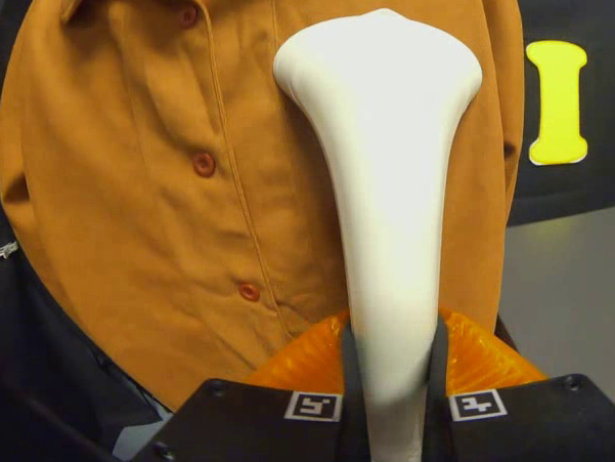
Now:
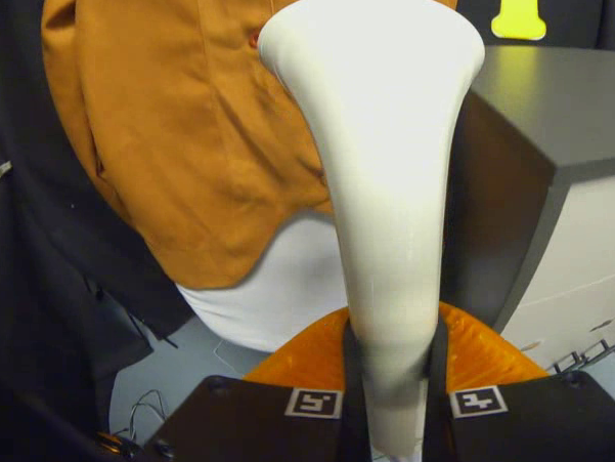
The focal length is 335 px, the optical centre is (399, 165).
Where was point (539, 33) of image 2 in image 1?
[580, 155]
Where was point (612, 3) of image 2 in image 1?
out of view
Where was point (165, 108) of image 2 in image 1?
[152, 332]
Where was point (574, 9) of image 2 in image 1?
out of view
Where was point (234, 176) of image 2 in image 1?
hidden
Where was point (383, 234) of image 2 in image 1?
moved
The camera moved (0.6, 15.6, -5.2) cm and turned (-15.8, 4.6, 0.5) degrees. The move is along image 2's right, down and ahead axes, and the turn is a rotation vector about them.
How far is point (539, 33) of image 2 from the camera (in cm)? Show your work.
Match in image 1: (580, 155)
Lens distortion: too large to triangulate
Estimated depth ≈ 76.8 cm
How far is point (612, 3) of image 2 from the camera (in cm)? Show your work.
Match in image 1: out of view, so can't triangulate
Estimated depth ≈ 72.8 cm
